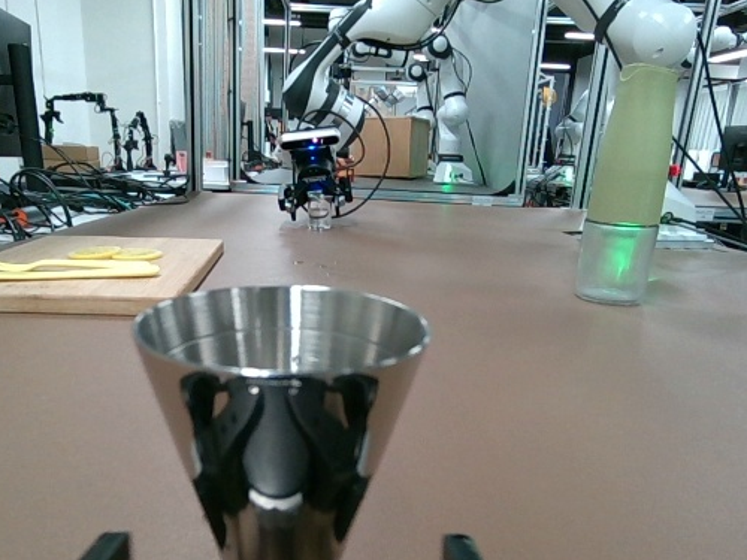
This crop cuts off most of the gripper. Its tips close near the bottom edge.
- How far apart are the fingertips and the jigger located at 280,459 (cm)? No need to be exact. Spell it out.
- ten centimetres
